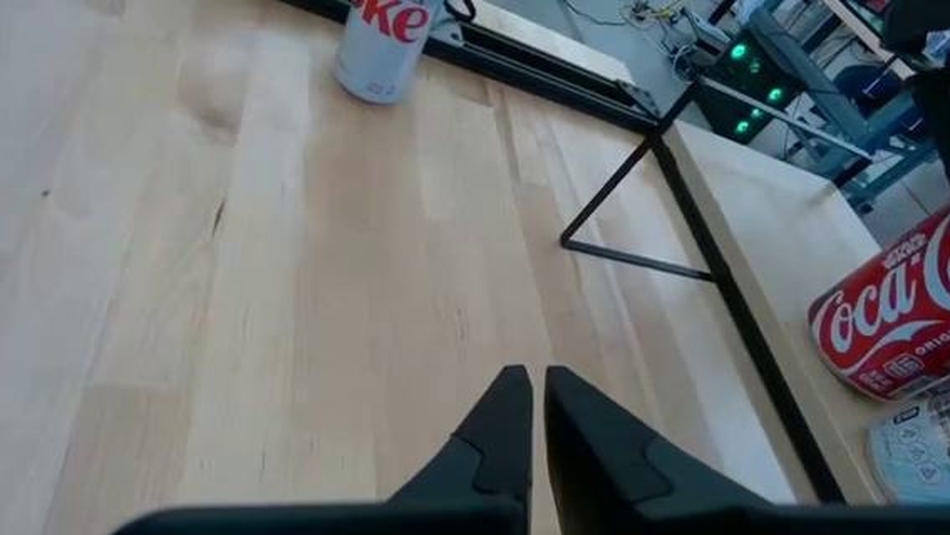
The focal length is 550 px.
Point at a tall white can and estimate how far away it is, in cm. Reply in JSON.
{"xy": [384, 74], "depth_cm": 46.3}
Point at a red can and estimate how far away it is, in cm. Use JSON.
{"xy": [912, 321], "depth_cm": 24.7}
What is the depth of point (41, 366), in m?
0.25
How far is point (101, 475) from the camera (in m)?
0.24
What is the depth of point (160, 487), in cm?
24.8
